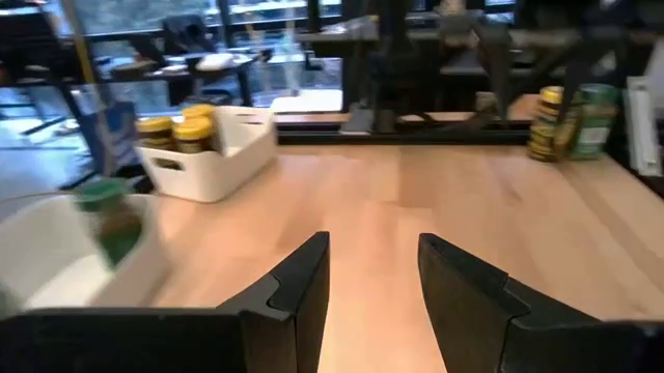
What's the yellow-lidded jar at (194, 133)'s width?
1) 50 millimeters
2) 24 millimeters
1)
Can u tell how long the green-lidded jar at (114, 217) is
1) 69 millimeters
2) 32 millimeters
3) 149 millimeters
1)
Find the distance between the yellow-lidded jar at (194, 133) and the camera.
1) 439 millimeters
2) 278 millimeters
1)
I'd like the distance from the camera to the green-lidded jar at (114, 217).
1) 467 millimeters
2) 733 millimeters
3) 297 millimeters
3)
